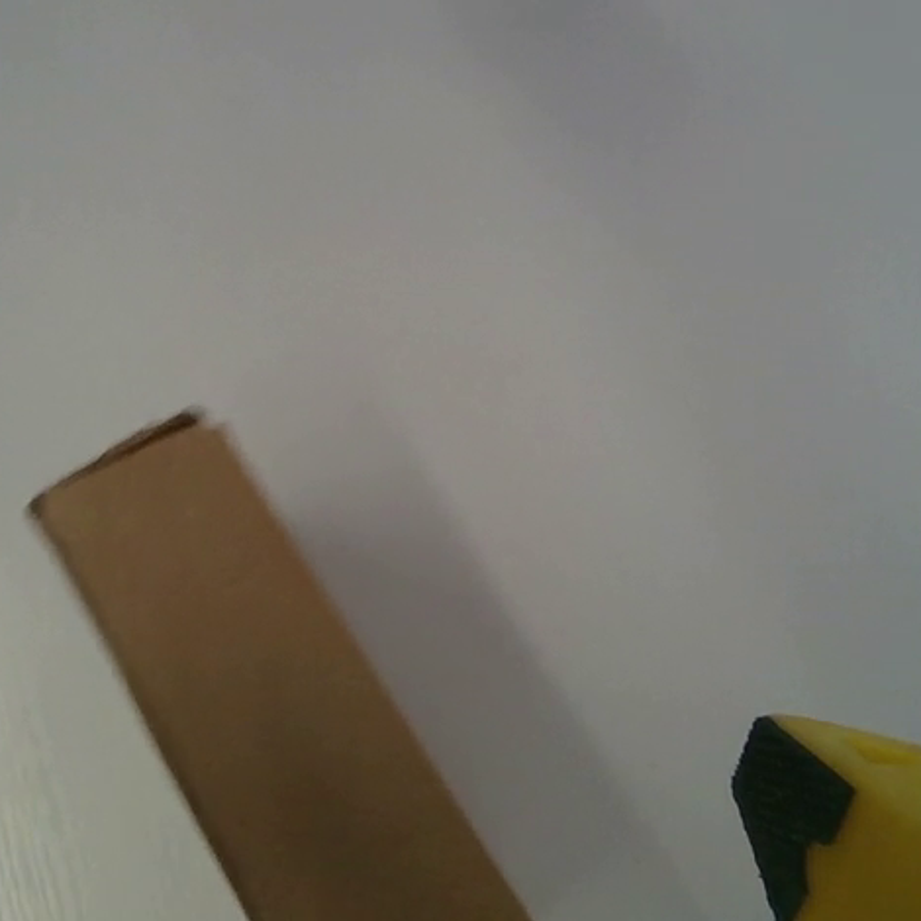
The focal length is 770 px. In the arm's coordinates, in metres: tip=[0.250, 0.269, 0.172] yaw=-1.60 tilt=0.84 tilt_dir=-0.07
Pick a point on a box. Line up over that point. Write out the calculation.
Box: at (336, 831)
Going straight down, the gripper lands at: (345, 766)
Gap right in the picture ~ -0.002 m
Gap up in the picture ~ -0.011 m
Picture right, in the arm's axes = (cos(yaw), sin(yaw)) = (cos(-1.60), sin(-1.60)) = (-0.029, -1.000)
Picture up, in the arm's axes = (-sin(yaw), cos(yaw)) = (1.000, -0.029)
Move = gap right * picture right + gap up * picture up = -0.002 * (-0.029, -1.000) + (-0.011) * (1.000, -0.029) = (-0.011, 0.002) m
New position = tip + move = (0.250, 0.269) + (-0.011, 0.002) = (0.239, 0.271) m
Distance to move = sqrt((-0.011)**2 + 0.002**2) = 0.011 m
Lined up before moving (within 0.02 m)? 0.011 < 0.02, so yes
